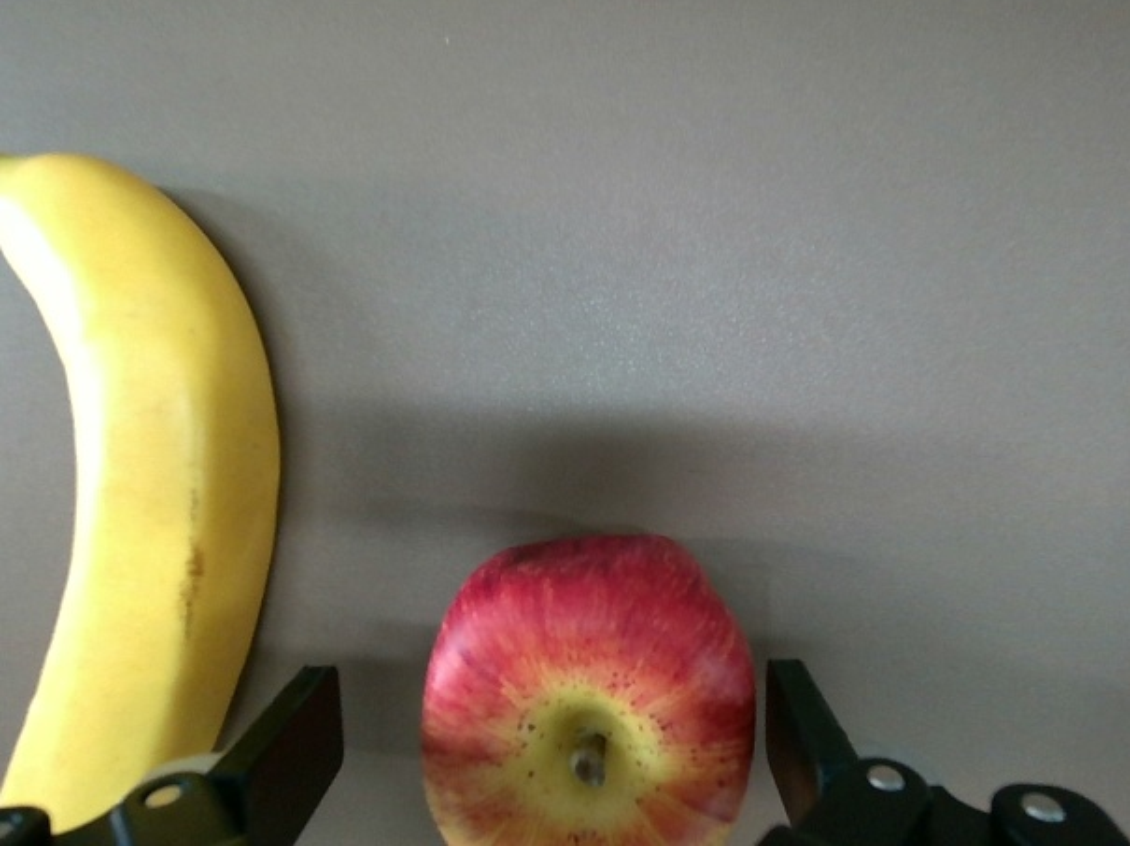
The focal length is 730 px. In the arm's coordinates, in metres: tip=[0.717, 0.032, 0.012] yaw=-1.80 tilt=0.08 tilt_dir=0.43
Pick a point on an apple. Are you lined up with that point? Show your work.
Apple: at (589, 697)
Where the gripper would land: (558, 679)
Error right in the image ~ 0.009 m
Error up in the image ~ 0.012 m, ignoring height (the point only appears below the landing spot because of the viewpoint)
Image right, in the arm's axes = (cos(yaw), sin(yaw)) = (cos(-1.80), sin(-1.80)) = (-0.227, -0.974)
Image up, in the arm's axes = (-sin(yaw), cos(yaw)) = (0.974, -0.227)
Move = error right * image right + error up * image up = 0.009 * (-0.227, -0.974) + 0.012 * (0.974, -0.227) = (0.010, -0.011) m
Target = tip + move = (0.717, 0.032) + (0.010, -0.011) = (0.727, 0.021) m
Length of the move = sqrt(0.010**2 + (-0.011)**2) = 0.015 m
Lined up (within 0.02 m)? 0.015 < 0.02, so yes
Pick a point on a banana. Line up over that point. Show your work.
Banana: at (157, 490)
Where the gripper would land: (558, 679)
Error right in the image ~ -0.084 m
Error up in the image ~ 0.046 m
Image right, in the arm's axes = (cos(yaw), sin(yaw)) = (cos(-1.80), sin(-1.80)) = (-0.227, -0.974)
Image up, in the arm's axes = (-sin(yaw), cos(yaw)) = (0.974, -0.227)
Move = error right * image right + error up * image up = -0.084 * (-0.227, -0.974) + 0.046 * (0.974, -0.227) = (0.064, 0.071) m
Target = tip + move = (0.717, 0.032) + (0.064, 0.071) = (0.781, 0.103) m
Length of the move = sqrt(0.064**2 + 0.071**2) = 0.096 m
Lined up to begin with (within 0.02 m)? 0.096 >= 0.02, so no
